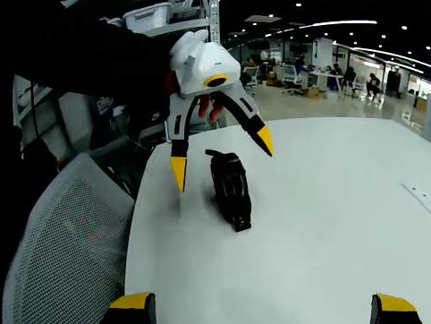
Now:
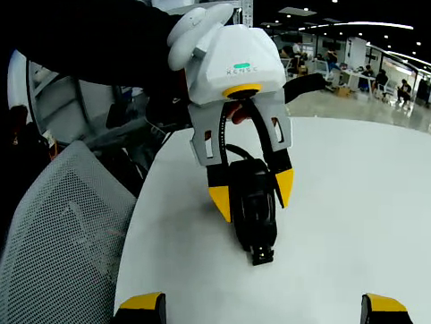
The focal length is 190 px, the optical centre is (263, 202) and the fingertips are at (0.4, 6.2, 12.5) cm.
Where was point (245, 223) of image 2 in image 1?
[226, 199]
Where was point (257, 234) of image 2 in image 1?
[236, 206]
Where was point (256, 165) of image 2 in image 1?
[229, 156]
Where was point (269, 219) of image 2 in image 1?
[244, 193]
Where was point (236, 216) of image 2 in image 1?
[219, 193]
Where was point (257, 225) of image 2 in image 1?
[235, 198]
